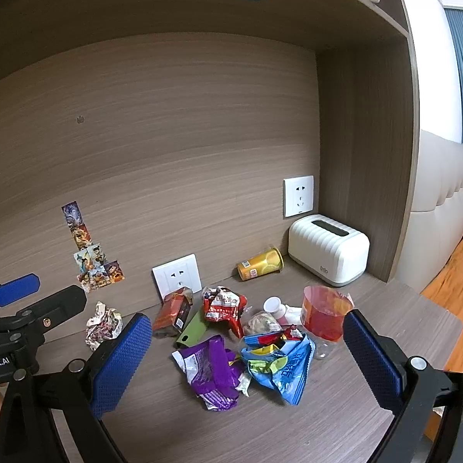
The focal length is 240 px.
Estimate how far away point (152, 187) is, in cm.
35.2
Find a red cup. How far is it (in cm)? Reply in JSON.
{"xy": [323, 313], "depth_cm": 27.2}
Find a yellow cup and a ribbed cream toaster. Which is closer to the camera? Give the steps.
Yellow cup: at (260, 264), depth: about 48.6 cm
Ribbed cream toaster: at (329, 249), depth: about 43.3 cm
Comparison: 43.3 < 48.6
Answer: ribbed cream toaster
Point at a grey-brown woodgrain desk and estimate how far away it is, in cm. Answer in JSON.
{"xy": [248, 440], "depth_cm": 21.6}
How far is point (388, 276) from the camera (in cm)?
43.6
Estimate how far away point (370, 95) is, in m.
0.327
